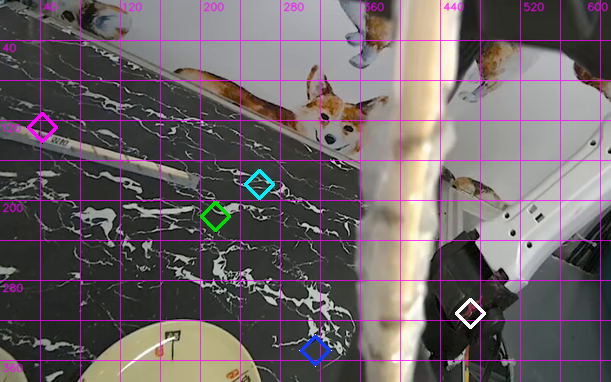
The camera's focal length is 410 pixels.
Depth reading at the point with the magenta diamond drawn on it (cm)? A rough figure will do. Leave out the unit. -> 57
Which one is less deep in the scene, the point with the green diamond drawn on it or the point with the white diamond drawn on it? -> point with the white diamond drawn on it
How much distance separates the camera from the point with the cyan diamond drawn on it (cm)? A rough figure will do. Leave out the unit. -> 61
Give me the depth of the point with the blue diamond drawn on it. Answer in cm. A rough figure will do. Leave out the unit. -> 48
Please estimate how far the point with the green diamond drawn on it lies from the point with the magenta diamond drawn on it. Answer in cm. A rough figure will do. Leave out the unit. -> 23
